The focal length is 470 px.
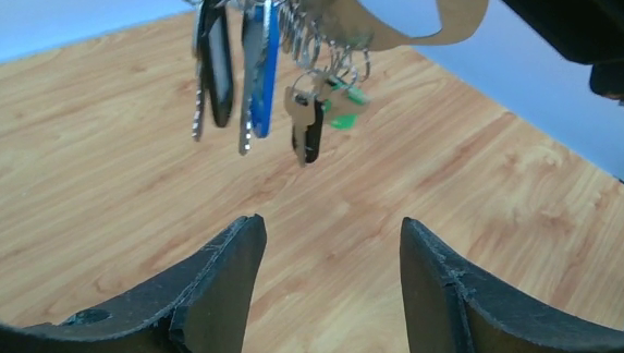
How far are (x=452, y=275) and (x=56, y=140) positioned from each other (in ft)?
1.687

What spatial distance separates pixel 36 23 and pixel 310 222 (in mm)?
437

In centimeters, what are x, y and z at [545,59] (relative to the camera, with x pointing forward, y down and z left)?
(70.4, -18.0, -35.8)

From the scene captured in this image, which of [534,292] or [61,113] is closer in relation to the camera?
[534,292]

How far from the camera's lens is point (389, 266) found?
0.474 metres

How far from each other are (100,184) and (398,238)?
1.015ft

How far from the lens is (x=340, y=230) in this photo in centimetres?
49.3

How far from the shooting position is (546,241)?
1.760 feet

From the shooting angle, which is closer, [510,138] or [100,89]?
[100,89]

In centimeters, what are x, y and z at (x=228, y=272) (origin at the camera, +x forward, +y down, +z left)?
(10.9, 2.2, 1.9)

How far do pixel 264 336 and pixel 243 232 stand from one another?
0.299 meters

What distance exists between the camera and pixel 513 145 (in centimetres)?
64.9

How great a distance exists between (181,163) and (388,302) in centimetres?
26.2

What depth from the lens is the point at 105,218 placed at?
454 millimetres

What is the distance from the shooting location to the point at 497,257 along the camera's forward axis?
506 mm

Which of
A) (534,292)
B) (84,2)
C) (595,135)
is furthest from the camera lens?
(595,135)

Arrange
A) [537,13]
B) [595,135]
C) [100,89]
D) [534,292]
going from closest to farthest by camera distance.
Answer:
[537,13], [534,292], [100,89], [595,135]

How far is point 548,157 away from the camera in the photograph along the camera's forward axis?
0.645 meters

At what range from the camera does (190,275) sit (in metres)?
0.098

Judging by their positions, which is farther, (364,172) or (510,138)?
(510,138)

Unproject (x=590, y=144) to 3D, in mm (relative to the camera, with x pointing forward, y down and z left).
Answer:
(712, -50, -434)

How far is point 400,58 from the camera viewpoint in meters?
0.753

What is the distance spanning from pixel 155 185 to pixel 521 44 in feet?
1.904
